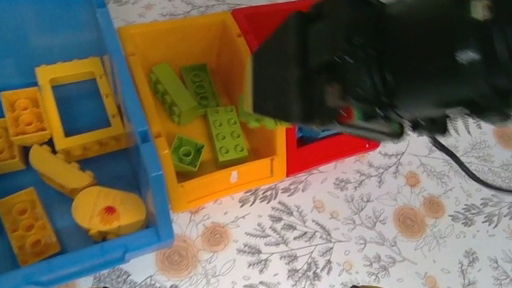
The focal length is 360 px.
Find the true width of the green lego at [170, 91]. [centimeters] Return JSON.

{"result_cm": 3.0}

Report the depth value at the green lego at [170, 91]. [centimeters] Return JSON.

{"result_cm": 37.0}

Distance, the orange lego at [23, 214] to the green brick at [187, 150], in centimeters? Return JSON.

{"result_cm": 15.9}

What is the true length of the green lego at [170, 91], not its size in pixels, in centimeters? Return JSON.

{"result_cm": 7.1}

